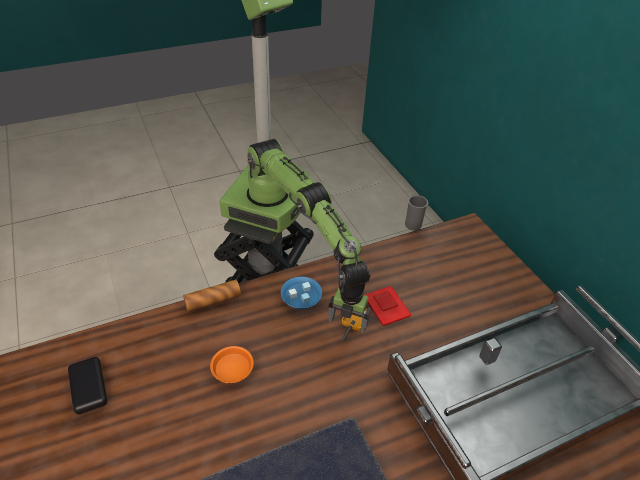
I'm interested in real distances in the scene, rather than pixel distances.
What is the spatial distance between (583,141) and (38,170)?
318.4cm

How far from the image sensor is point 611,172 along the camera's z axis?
2.063 metres

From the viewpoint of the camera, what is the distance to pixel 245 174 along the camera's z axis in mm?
2005

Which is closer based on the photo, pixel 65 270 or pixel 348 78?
pixel 65 270

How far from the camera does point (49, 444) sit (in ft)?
4.662

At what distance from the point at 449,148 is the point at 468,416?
5.996 ft

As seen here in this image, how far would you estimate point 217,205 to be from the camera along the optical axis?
3.287 m

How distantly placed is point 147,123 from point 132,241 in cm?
126.1

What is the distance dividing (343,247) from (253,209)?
49.7 centimetres

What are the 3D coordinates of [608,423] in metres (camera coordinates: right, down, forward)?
(0.795, 0.506, 1.472)

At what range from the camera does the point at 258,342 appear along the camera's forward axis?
168.0 centimetres

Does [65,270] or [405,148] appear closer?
[65,270]

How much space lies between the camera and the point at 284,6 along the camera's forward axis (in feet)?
5.208

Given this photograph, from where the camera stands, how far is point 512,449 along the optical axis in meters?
1.440

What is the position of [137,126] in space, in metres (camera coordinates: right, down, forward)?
(-1.331, -0.828, 3.894)

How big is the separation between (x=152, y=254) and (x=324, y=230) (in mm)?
1723

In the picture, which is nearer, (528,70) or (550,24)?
(550,24)

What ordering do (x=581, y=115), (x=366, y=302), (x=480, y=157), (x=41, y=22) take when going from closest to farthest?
(x=366, y=302) < (x=581, y=115) < (x=480, y=157) < (x=41, y=22)

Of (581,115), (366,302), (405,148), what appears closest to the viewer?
(366,302)

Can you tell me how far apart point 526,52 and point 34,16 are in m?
3.843

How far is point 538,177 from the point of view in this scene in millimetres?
2426

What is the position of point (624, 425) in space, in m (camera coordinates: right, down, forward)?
(0.866, 0.528, 1.519)

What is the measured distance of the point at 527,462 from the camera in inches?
54.40
